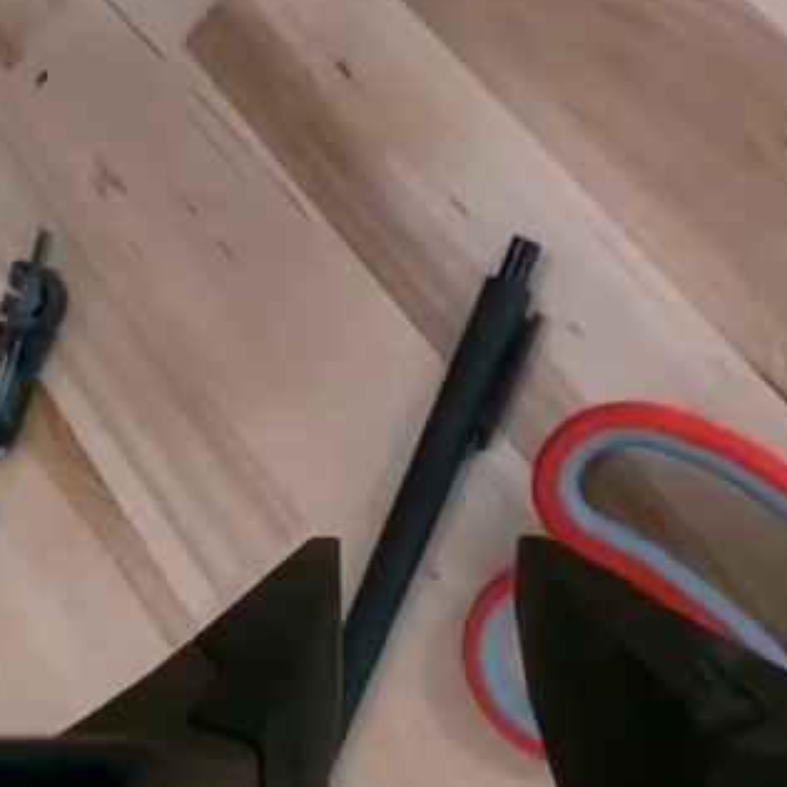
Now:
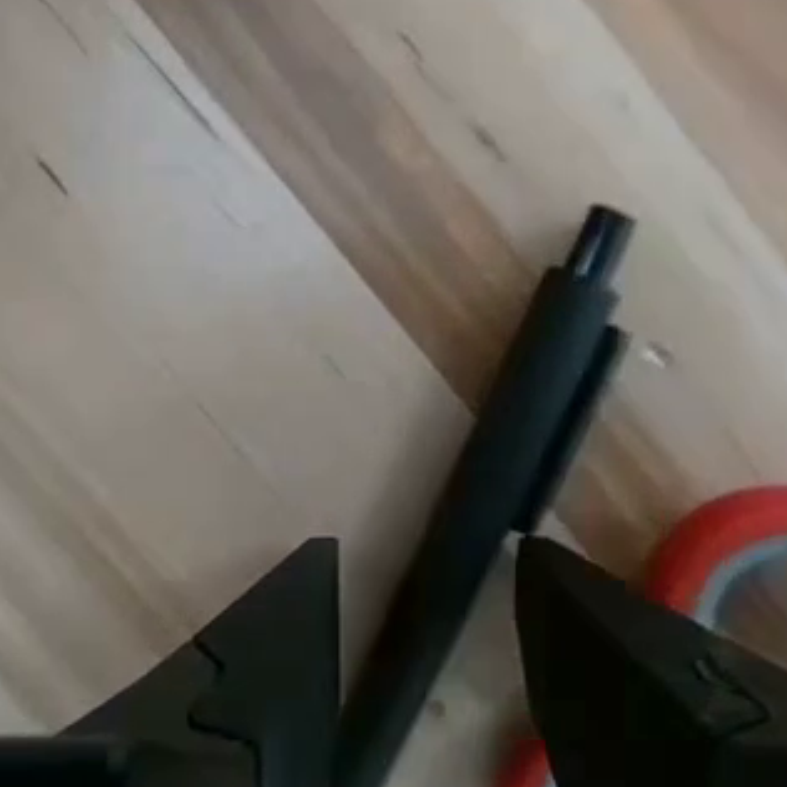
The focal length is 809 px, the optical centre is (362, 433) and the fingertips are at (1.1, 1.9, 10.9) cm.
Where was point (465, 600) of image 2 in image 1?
[442, 498]
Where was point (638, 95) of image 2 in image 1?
[552, 170]
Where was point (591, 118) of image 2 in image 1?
[521, 187]
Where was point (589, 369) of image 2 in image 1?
[511, 342]
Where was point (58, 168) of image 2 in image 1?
[230, 245]
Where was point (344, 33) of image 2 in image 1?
[381, 157]
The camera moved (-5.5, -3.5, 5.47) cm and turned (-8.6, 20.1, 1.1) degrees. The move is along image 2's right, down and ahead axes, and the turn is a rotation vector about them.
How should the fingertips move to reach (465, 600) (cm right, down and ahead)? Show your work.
In image 1: (442, 498)
Lens distortion: small
Corrected for the turn = (442, 498) rotated by (8.6, -20.1, -1.1) degrees = (153, 376)
Shift in x = 153 - 465 = -312 px
Pixels from centre = 153 - 362 = -209 px
Depth = (focal length · move right - pixels from centre · move ahead) / shift = (809 · (-5.5) - (-209) · 5.47) / (-312) = (-4449.5 - (-1143.23)) / (-312) = -3306.27 / (-312) = 10.6 cm
Right of the camera = (x - centre x) · depth / focal length = (465 - 362) · 10.6 / 809 = 1.3 cm
Down from the camera = (y - centre y) · depth / focal length = (600 - 433) · 10.6 / 809 = 2.2 cm
Offset = (right, down, depth) - fingertips = (1.3, 2.2, 10.6) - (1.1, 1.9, 10.9) = (0.2, 0.3, -0.3) cm
Would closing now pinch that exact spot? yes
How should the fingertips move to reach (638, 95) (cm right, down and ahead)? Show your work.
In image 1: (552, 170)
Lens distortion: small
Corrected for the turn = (552, 170) rotated by (8.6, -20.1, -1.1) degrees = (260, 32)
Shift in x = 260 - 638 = -378 px
Pixels from centre = 260 - 362 = -102 px
Depth = (focal length · move right - pixels from centre · move ahead) / shift = (809 · (-5.5) - (-102) · 5.47) / (-378) = (-4449.5 - (-557.94)) / (-378) = -3891.56 / (-378) = 10.3 cm
Right of the camera = (x - centre x) · depth / focal length = (638 - 362) · 10.3 / 809 = 3.5 cm
Down from the camera = (y - centre y) · depth / focal length = (95 - 433) · 10.3 / 809 = -4.3 cm
Offset = (right, down, depth) - fingertips = (3.5, -4.3, 10.3) - (1.1, 1.9, 10.9) = (2.4, -6.2, -0.6) cm
Would closing now pinch that exact spot? no
